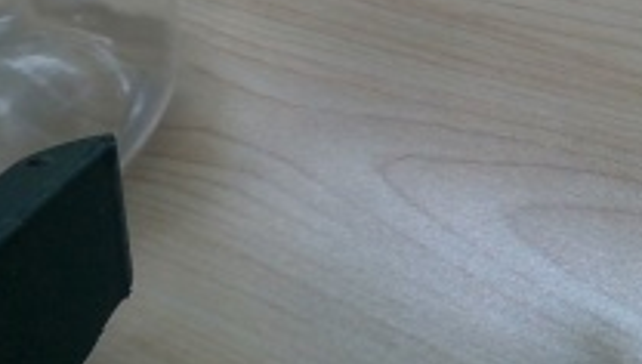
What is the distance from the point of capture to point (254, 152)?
5.78 inches

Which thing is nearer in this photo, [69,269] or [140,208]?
[69,269]

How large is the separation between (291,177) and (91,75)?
54 millimetres

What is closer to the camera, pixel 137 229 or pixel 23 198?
pixel 23 198

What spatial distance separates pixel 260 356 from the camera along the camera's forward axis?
12.9 centimetres

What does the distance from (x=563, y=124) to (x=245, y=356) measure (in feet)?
0.266

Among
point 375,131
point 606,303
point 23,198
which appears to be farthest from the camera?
point 375,131

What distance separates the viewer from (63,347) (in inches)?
3.12

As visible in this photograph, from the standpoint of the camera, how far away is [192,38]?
161mm

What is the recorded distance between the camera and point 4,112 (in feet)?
0.500

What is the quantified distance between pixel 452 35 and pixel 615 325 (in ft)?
0.239

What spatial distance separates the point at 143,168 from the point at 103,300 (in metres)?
0.064

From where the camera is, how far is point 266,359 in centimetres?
12.8

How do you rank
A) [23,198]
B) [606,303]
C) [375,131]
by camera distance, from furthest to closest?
[375,131] → [606,303] → [23,198]

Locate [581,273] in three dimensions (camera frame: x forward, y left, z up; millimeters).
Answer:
(128, -51, -18)

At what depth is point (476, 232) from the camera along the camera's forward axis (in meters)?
0.134

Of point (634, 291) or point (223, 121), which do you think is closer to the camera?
point (634, 291)

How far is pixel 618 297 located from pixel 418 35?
0.072 metres

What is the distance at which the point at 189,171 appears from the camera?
0.481 feet

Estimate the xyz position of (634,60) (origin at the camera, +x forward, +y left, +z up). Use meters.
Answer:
(0.146, -0.072, 0.028)

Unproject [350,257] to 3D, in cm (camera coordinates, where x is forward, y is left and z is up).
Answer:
(13.5, -0.6, -1.5)

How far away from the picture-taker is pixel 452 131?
5.67 inches

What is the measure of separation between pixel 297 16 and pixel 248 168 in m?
0.041
